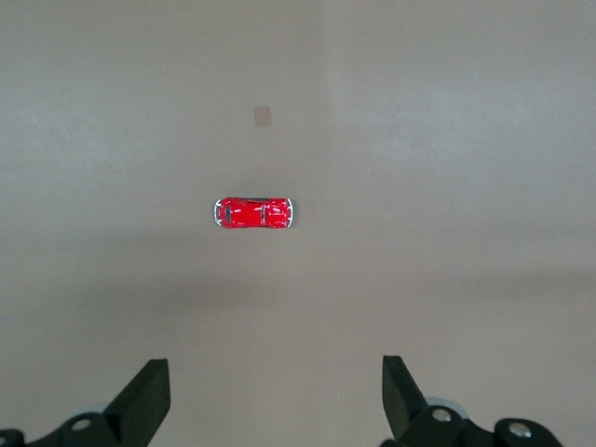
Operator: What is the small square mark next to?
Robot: The toy car
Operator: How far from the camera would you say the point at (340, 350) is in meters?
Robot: The camera is separated from the point at (340, 350) by 0.595 m.
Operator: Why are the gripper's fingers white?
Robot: The gripper's fingers are actually black, not white.
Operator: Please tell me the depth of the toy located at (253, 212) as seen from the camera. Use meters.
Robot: From where the picture was taken, the toy located at (253, 212) is about 0.532 m away.
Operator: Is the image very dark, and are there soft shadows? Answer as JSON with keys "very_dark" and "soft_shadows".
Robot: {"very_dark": false, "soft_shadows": true}
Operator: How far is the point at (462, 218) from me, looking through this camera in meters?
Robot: The distance between the lens and the point at (462, 218) is 0.562 m.
